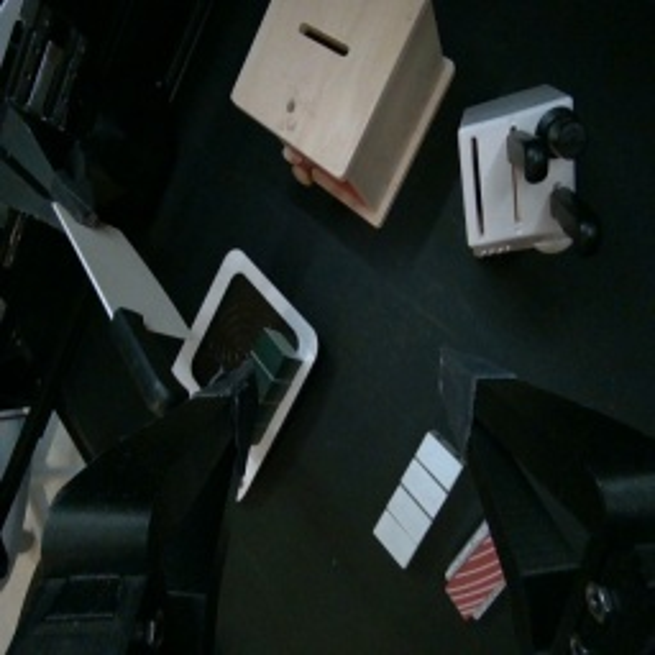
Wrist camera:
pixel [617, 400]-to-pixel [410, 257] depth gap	90 millimetres
